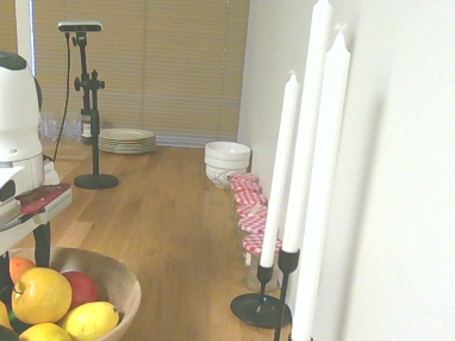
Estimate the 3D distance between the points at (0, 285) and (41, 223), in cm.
11.0
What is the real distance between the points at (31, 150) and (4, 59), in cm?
11.8
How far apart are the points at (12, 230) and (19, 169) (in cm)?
9.0
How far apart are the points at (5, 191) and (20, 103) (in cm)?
11.3
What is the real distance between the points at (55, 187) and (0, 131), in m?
0.163
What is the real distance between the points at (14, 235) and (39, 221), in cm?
6.1
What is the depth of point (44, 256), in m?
0.745
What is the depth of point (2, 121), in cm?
58.0
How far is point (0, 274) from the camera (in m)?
0.654
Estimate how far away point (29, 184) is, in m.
0.625
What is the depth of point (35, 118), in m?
0.609
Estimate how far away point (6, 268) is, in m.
0.653
